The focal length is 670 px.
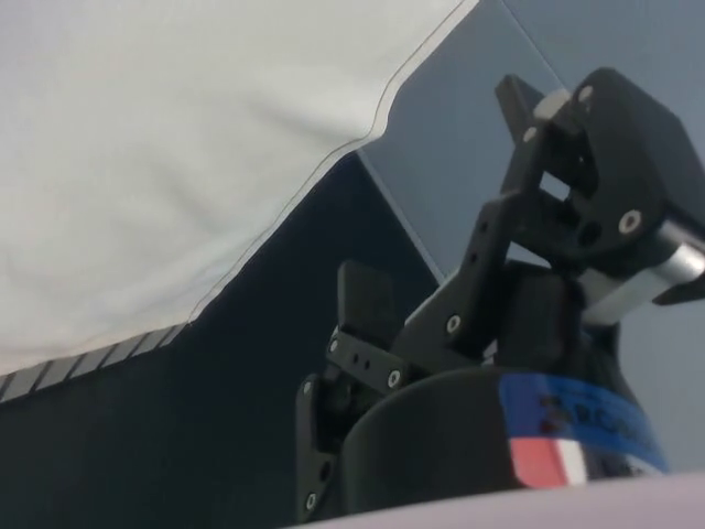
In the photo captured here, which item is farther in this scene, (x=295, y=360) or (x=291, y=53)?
(x=295, y=360)

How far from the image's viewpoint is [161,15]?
1.102ft

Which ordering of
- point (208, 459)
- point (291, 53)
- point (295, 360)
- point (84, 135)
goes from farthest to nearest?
point (295, 360) → point (208, 459) → point (291, 53) → point (84, 135)

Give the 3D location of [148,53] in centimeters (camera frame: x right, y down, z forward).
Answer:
(-10.9, -11.8, 35.5)

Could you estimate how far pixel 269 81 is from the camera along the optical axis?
44.2 cm

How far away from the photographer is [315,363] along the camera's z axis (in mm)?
1040

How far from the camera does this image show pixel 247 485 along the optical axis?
0.887 metres

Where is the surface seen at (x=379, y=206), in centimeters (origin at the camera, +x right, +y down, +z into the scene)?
(4.9, -13.9, 132.5)

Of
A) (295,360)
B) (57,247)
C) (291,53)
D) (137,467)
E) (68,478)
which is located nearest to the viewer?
(291,53)

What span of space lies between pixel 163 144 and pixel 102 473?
0.495m

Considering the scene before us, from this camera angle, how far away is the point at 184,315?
0.807 metres

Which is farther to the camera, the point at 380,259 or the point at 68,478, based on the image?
the point at 380,259

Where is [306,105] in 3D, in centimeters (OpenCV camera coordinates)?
(-3.5, -12.6, 49.3)

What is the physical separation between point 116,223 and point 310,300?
2.005ft

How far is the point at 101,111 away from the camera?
14.86 inches

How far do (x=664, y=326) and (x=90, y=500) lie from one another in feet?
2.768

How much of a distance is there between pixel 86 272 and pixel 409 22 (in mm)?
321

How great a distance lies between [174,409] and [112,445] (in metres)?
0.092

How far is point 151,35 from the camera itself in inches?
13.58

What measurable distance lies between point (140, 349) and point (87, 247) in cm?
36.3

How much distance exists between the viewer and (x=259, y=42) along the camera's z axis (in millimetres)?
399

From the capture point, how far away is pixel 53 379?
0.760 m
